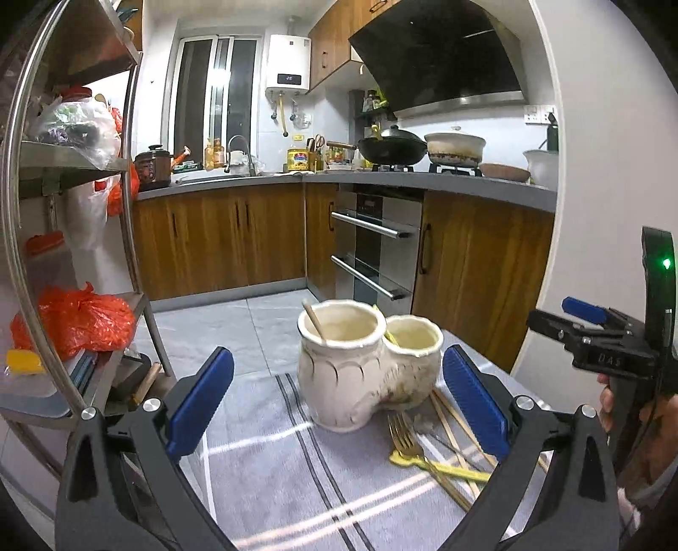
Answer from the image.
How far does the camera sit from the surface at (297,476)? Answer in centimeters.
20.4
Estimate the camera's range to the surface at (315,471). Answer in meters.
0.212
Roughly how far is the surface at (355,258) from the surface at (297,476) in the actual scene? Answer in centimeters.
96.9
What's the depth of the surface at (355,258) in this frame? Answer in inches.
44.2
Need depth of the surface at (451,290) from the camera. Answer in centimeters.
64.9
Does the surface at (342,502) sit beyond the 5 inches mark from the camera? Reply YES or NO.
YES.
